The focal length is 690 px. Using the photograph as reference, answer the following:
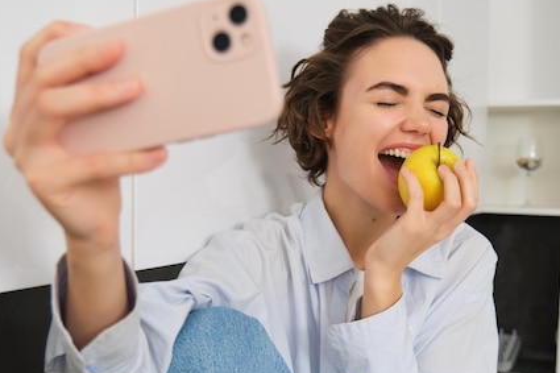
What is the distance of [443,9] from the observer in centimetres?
181

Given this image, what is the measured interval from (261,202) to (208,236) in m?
0.19

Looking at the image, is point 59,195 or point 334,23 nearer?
point 59,195

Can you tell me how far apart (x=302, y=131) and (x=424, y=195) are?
0.34m

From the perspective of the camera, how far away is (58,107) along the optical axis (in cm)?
44

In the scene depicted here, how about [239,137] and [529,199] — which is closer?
[239,137]

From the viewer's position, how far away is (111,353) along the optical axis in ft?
2.13

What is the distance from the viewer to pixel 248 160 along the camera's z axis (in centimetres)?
115

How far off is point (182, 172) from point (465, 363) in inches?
20.8

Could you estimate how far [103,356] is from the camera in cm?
65

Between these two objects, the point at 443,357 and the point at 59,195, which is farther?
the point at 443,357

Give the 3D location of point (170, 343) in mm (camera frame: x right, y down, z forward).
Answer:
(-119, 171, 746)

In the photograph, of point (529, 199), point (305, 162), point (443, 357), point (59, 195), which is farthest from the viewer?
point (529, 199)

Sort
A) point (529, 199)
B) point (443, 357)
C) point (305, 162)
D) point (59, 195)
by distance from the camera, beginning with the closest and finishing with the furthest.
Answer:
1. point (59, 195)
2. point (443, 357)
3. point (305, 162)
4. point (529, 199)

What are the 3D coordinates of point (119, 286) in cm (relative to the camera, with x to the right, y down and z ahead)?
(-14, 9, 61)

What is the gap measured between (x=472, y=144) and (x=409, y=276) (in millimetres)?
1031

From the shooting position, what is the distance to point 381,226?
4.03ft

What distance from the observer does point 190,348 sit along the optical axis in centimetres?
76

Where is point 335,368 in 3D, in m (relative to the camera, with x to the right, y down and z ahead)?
(0.08, 0.28, 1.04)

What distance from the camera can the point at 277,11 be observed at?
1.15 metres

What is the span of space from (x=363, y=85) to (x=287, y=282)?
1.14 ft

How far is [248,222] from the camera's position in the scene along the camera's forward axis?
1135 mm

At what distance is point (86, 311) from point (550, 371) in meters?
2.02
